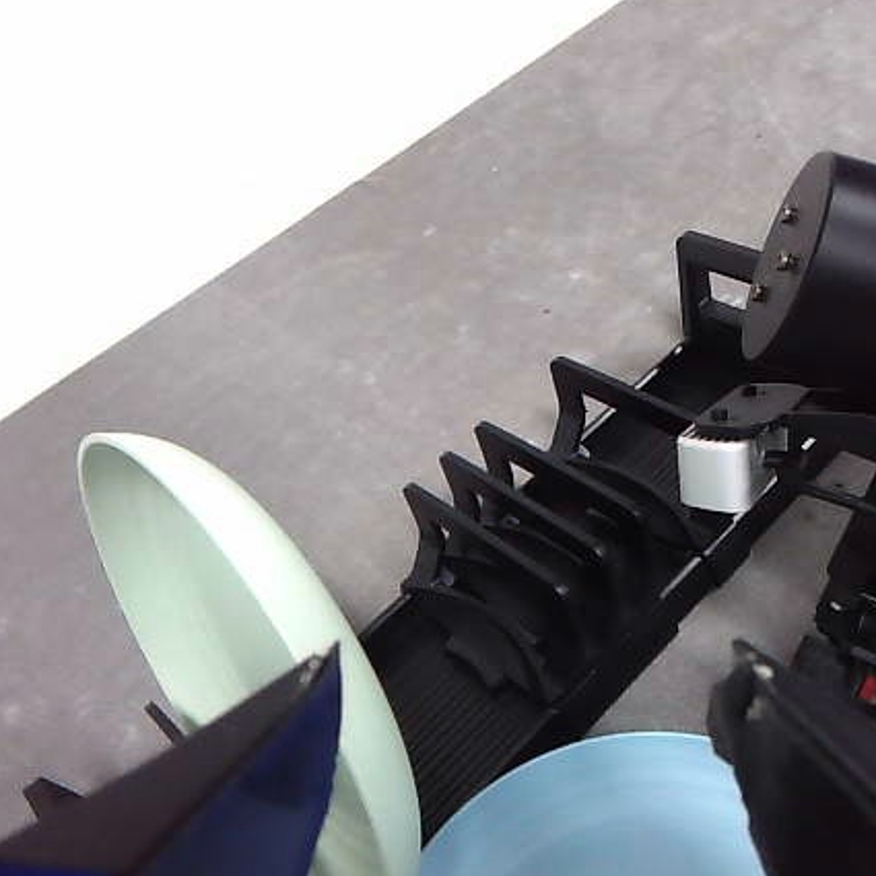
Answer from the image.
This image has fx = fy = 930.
Operator: Please estimate the fingertips' distance from the blue plate at pixel (604, 860).
Robot: Approximately 27 centimetres.
